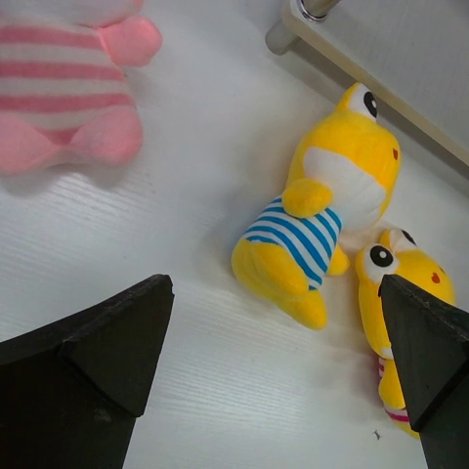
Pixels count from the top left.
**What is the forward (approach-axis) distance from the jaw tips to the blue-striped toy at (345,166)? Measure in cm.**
14.4 centimetres

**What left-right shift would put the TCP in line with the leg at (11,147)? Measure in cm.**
Left by 15.0 centimetres

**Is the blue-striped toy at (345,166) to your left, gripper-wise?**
No

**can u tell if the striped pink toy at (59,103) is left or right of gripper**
Left

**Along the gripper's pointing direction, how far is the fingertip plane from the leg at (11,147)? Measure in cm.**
9.3 centimetres

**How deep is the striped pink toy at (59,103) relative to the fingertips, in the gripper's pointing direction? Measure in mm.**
116 millimetres

